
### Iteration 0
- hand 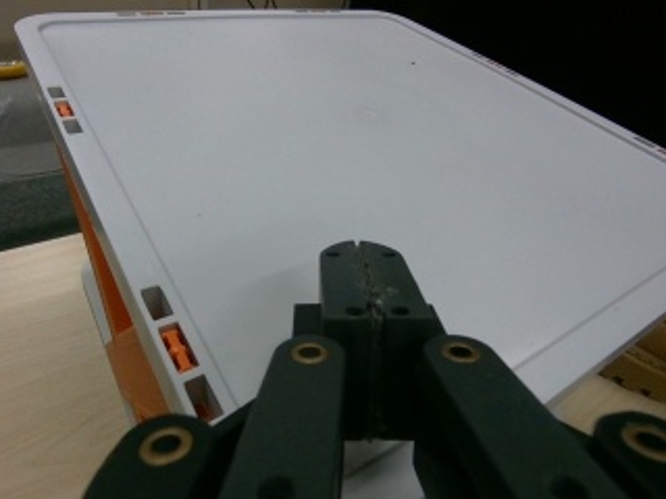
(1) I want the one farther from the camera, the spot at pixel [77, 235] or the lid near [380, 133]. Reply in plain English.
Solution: Given the spot at pixel [77, 235] and the lid near [380, 133], the farther one from the lens is the spot at pixel [77, 235].
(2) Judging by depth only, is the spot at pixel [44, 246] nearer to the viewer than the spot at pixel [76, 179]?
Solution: no

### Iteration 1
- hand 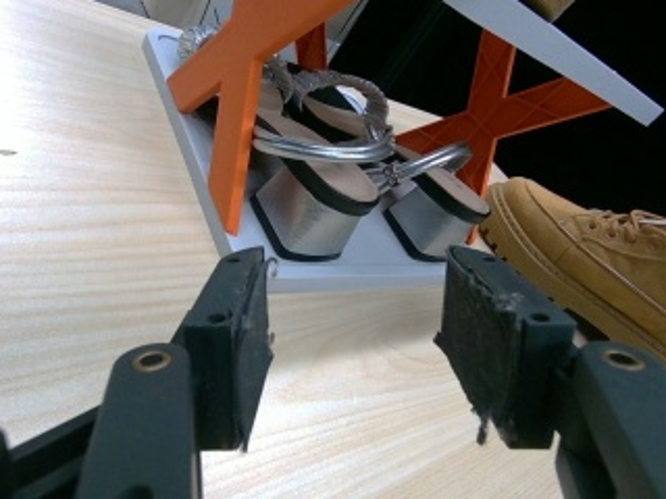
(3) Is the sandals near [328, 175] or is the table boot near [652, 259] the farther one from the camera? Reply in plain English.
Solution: Comparing the table boot near [652, 259] and the sandals near [328, 175], the more distant object is the table boot.
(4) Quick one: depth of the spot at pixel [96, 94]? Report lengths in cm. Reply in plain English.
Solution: The camera sees the spot at pixel [96, 94] at a depth of 28.1 cm.
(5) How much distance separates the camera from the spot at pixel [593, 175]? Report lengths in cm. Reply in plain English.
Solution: The estimated depth of the spot at pixel [593, 175] from the camera is 113.2 cm.
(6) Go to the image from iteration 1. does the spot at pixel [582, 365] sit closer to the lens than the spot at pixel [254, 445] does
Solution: yes
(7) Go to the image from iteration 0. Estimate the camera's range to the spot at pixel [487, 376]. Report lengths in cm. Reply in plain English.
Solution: The range from the camera to the spot at pixel [487, 376] is 6.4 cm.
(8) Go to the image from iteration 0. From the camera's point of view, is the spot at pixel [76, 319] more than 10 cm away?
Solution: yes
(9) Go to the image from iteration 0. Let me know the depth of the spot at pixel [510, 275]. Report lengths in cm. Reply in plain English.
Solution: The spot at pixel [510, 275] lies at roughly 13.7 cm from the camera.
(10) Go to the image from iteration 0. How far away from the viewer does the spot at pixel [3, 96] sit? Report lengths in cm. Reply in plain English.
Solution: The depth of the spot at pixel [3, 96] is 163.4 cm.
